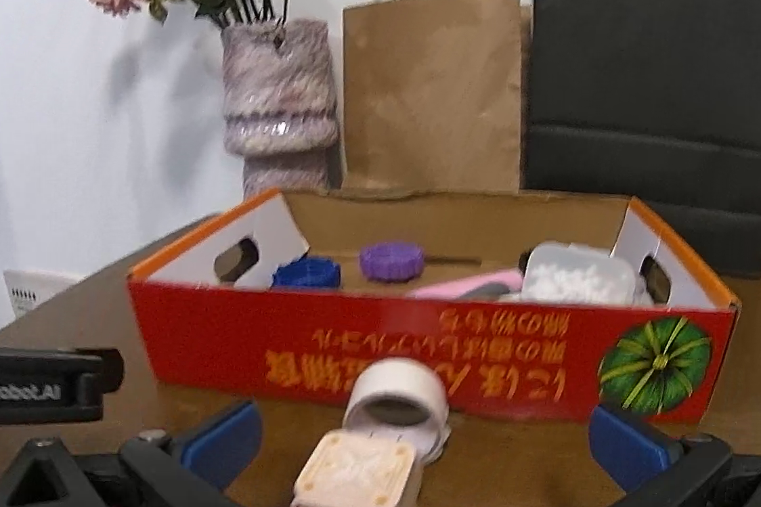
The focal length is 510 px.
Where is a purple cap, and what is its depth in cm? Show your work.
Pixel: (386, 263)
Opposite edges: (359, 262), (424, 262)
Apparent size = 424 - 359 = 65 px
True size: about 5.4 cm
Distance from the camera = focal length * true size / apparent size = 510 * 5.4 / 65 = 42.4 cm
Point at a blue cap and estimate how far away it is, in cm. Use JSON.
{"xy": [315, 272], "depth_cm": 40.1}
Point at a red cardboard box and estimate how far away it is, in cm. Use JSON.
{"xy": [243, 336], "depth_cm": 25.2}
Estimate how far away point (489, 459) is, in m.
0.227
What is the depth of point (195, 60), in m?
0.619
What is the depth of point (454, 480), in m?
0.215
